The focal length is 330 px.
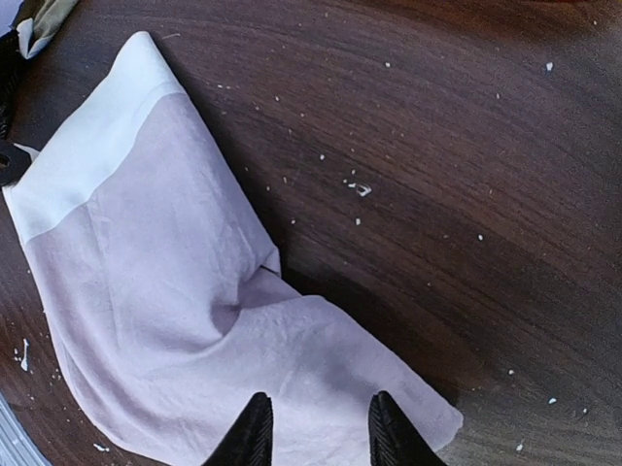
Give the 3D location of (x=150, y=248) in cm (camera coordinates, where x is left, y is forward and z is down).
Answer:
(7.6, 14.0, 0.8)

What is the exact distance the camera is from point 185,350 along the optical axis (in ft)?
0.421

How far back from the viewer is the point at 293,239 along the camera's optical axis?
0.135 meters

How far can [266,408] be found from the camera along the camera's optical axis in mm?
86

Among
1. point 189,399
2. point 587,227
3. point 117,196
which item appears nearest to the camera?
point 587,227

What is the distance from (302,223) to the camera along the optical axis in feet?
0.440

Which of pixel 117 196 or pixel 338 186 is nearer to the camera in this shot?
pixel 338 186

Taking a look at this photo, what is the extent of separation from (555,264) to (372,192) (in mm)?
81

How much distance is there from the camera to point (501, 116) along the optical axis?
117mm

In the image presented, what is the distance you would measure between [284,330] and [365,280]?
3.7 centimetres

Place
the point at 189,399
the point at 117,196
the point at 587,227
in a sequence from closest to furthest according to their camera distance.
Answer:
the point at 587,227 < the point at 189,399 < the point at 117,196

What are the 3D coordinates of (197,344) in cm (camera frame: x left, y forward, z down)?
(4.9, 12.7, 4.7)

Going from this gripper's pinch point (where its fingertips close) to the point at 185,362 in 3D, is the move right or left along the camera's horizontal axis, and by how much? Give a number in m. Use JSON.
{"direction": "left", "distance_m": 0.058}

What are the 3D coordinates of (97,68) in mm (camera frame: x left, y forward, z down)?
(154, 179, -115)

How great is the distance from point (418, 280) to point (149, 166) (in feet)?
0.440

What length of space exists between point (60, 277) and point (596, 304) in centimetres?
27.3

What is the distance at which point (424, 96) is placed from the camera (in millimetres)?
126

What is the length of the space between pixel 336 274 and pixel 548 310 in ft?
0.292

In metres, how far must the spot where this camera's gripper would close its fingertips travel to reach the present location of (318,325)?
0.034

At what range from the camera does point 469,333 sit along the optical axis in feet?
0.377

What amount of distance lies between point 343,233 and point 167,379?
0.103 m

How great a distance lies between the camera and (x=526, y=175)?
0.373 feet

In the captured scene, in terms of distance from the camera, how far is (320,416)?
0.115 meters

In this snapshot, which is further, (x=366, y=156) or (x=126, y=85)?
(x=126, y=85)

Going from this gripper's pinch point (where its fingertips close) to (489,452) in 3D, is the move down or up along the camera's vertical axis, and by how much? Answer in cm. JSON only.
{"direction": "down", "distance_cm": 4.1}

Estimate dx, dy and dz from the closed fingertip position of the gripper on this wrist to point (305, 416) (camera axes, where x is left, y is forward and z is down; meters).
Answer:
(0.006, 0.024, 0.018)

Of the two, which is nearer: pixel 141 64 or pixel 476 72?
pixel 476 72
